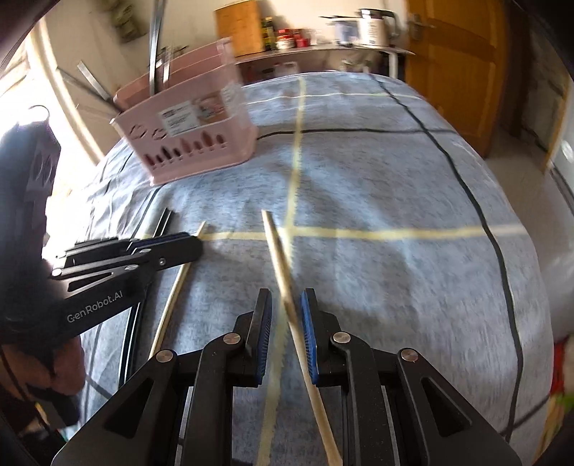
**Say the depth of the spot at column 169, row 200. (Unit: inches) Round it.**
Roughly 8 in from the viewpoint.

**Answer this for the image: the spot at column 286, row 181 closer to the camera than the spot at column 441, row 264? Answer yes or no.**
no

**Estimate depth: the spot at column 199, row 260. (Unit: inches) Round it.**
About 6 in.

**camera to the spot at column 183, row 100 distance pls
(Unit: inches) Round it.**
It's about 7 in away.

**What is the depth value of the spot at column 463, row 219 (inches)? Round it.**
5 in.

